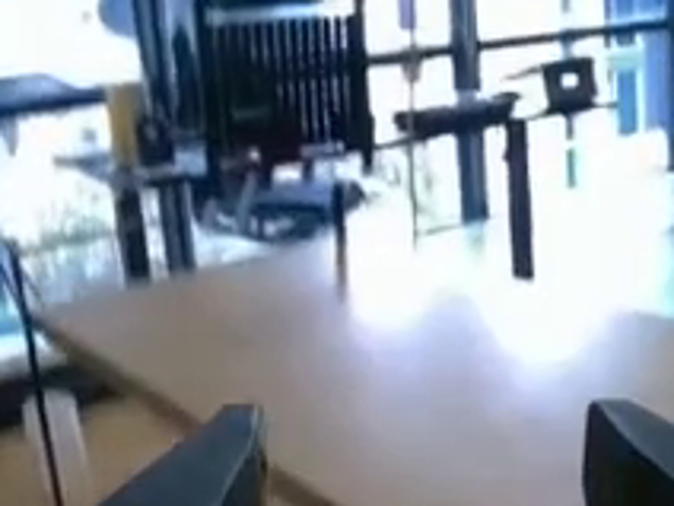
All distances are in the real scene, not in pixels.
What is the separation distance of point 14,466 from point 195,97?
189.0 cm

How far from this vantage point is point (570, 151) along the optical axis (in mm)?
4786

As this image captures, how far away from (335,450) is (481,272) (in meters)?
0.215

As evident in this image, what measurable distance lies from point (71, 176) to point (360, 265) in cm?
289.1

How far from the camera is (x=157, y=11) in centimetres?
392.3

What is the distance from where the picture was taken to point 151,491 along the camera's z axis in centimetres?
8.1

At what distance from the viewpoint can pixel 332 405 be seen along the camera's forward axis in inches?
14.68

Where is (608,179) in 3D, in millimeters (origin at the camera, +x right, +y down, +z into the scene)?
(1324, -355, 4997)

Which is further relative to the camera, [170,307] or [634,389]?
[170,307]

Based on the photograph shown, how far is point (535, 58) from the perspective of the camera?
182.43 inches

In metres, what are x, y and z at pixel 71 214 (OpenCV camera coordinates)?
(-0.844, -0.121, 3.277)

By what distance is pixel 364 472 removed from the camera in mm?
314

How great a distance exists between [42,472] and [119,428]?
80 mm

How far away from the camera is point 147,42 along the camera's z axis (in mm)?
3904

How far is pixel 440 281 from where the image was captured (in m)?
0.522

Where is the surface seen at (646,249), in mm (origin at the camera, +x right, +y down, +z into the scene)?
(1273, -12, 4206)

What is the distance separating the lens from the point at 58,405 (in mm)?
660

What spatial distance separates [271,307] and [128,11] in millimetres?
3553

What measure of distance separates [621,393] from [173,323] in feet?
0.730
